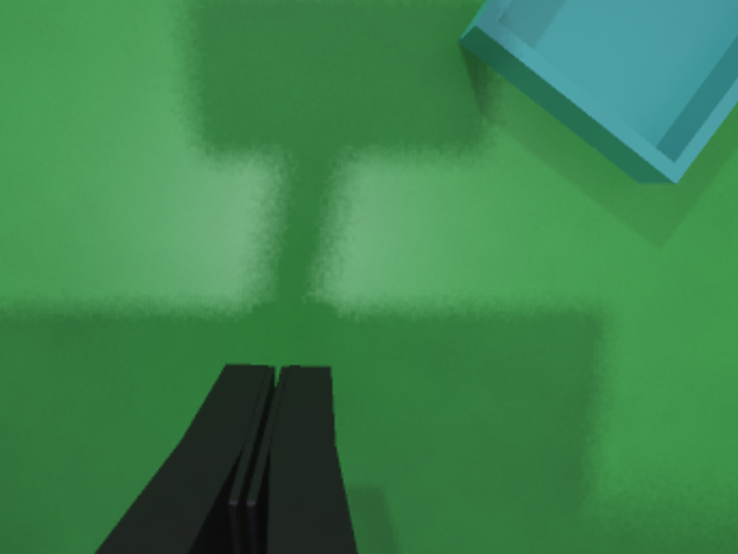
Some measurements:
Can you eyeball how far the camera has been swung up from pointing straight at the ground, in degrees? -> 10
